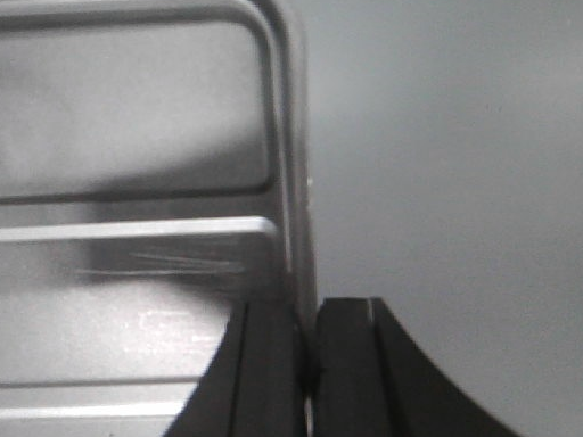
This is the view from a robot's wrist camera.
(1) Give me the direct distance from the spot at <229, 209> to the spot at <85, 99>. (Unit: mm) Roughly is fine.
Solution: Around 41 millimetres, point to point.
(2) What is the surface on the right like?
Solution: A plain, smooth grey surface.
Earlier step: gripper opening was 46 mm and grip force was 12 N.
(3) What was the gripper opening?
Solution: 46 mm.
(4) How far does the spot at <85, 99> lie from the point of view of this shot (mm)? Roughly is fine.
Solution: About 128 millimetres.
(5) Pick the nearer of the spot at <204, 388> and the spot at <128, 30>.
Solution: It's the spot at <204, 388>.
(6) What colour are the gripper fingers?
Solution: Black.
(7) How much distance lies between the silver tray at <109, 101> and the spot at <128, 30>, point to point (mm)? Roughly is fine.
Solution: Around 17 millimetres, point to point.
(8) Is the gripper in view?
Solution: Yes, its dark fingers are at the bottom edge.
